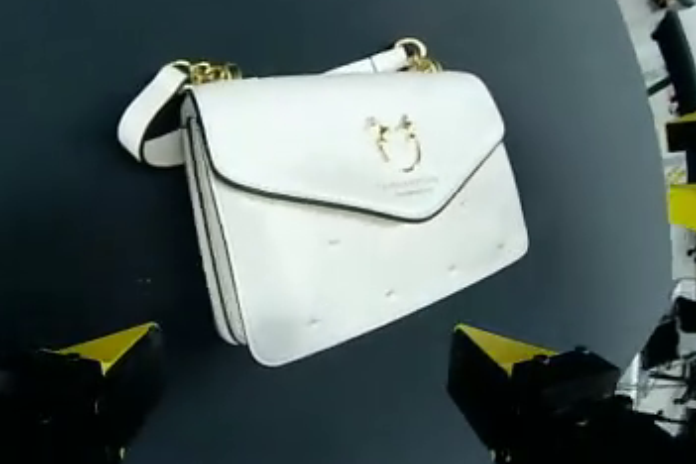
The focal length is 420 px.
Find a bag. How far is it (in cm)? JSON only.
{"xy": [355, 201], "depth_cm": 19.9}
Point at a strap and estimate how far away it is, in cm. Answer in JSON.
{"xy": [161, 151], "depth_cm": 22.5}
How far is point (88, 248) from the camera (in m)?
0.204
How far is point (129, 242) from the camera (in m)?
0.214
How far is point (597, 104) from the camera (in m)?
0.446
